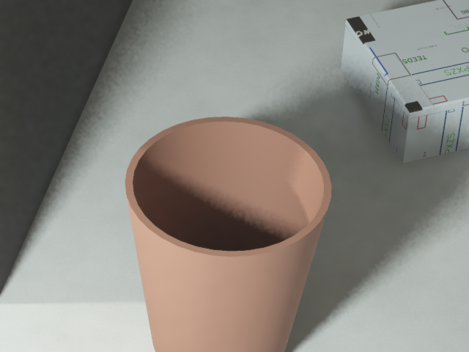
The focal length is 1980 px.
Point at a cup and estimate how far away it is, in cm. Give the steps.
Location: (225, 210)
Opposite edges: (133, 234), (319, 234)
Span in pixels = 319 − 133 = 186 px
Physical span ≈ 7.3 cm
Depth = focal length × physical span ÷ span in pixels = 1980 × 7.3 ÷ 186 = 77.7 cm
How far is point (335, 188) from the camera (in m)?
0.911
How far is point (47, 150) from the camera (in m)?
0.887
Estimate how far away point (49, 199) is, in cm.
89.7
